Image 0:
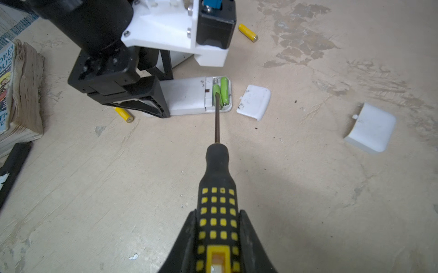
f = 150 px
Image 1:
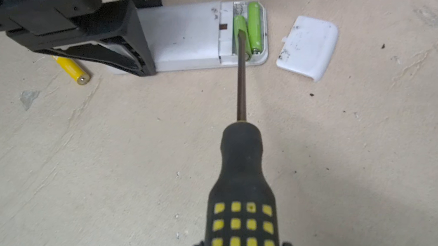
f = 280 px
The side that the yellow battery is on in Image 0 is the left.
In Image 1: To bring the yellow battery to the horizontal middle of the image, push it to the right.
